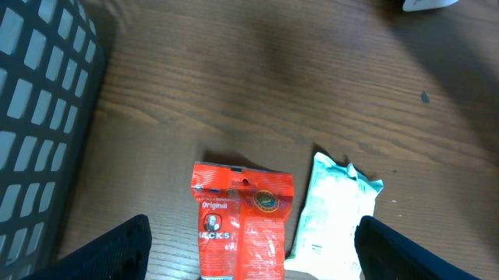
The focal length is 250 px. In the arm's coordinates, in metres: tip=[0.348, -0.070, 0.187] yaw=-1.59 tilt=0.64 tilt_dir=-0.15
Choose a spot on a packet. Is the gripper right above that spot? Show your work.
Packet: at (243, 195)
Spot straight below the gripper: (234, 202)
Offset right in the image ~ 0.010 m
Offset up in the image ~ 0.006 m
Image right, in the arm's axes = (cos(yaw), sin(yaw)) = (cos(-1.59), sin(-1.59)) = (-0.019, -1.000)
Image up, in the arm's axes = (-sin(yaw), cos(yaw)) = (1.000, -0.019)
Move = offset right * image right + offset up * image up = 0.010 * (-0.019, -1.000) + 0.006 * (1.000, -0.019) = (0.006, -0.010) m
Target = tip + move = (0.348, -0.070) + (0.006, -0.010) = (0.354, -0.080) m
Distance to move = sqrt(0.006**2 + (-0.010)**2) = 0.012 m
Lined up (within 0.02 m)? 0.012 < 0.02, so yes
